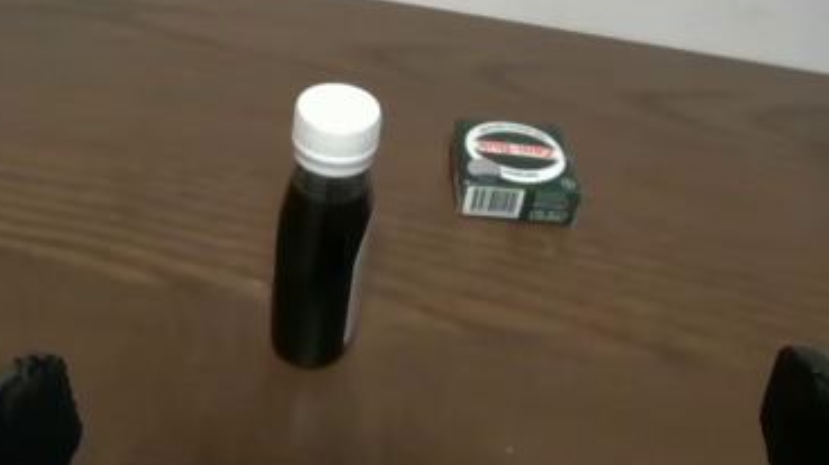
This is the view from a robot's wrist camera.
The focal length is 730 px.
Locate the small black bottle first; is the small dark green box at (515, 176) on its left or right side in the image?
Answer: Right
What is the depth of the small dark green box at (515, 176) relative to the small black bottle, as seen from the camera: farther or closer?
Answer: Farther
